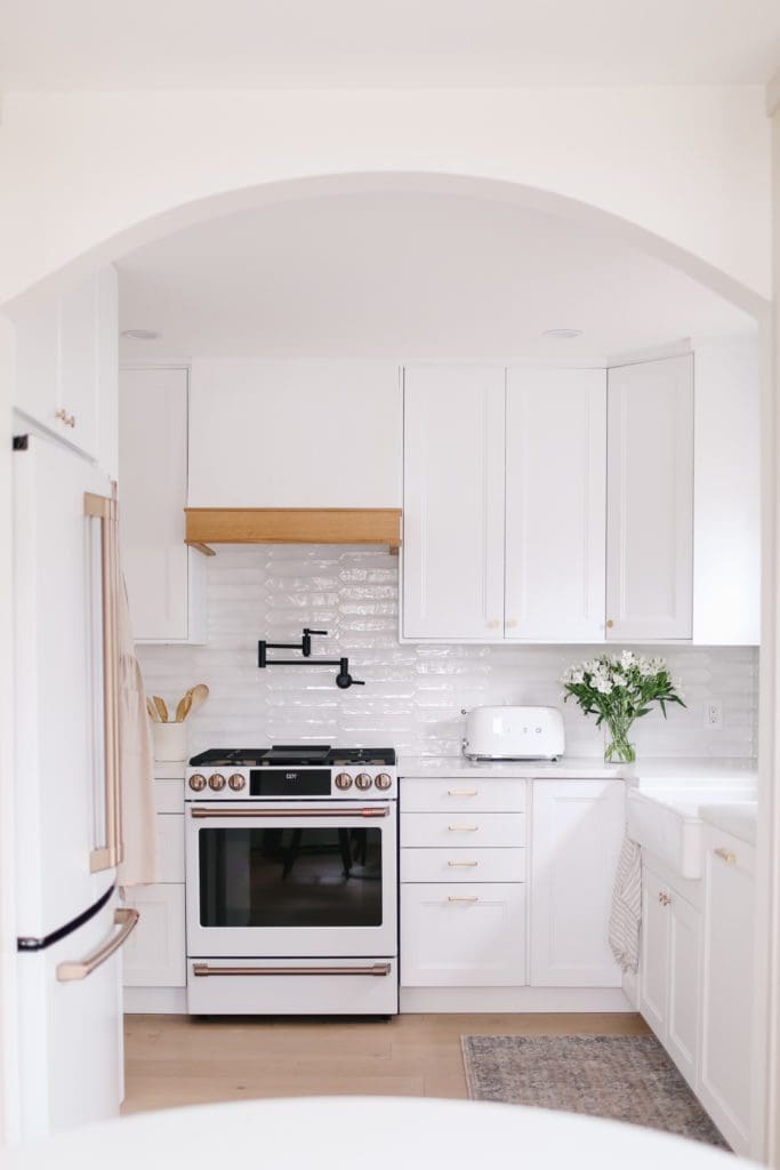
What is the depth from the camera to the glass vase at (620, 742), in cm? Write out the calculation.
Edges: (620, 718), (620, 764)
Physical size parallel to the image plane ≈ 18.7 cm
Size in pixels = 764 - 718 = 46 px
Focal length ≈ 1070 px
Distance = focal length × physical size / size in pixels = 1070 × 18.7 / 46 = 435.0 cm
